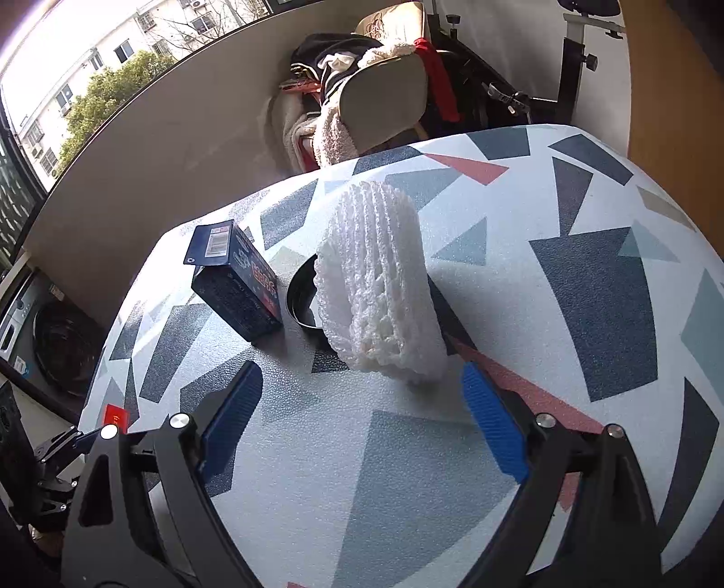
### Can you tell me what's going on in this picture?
A gripper with blue pads is reaching toward a table with a geometric-patterned cover, where a white netted item, a dark box and a round black object sit, with a chair piled with fabric behind.

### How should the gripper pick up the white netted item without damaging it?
Close the fingers gently around its sides, since the netting looks soft and could squash easily.

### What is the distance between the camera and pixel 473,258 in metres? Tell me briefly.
Roughly 0.214 metres.

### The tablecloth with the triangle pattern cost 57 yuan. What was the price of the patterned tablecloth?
The patterned tablecloth cost 57 yuan.

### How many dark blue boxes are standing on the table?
Just one.

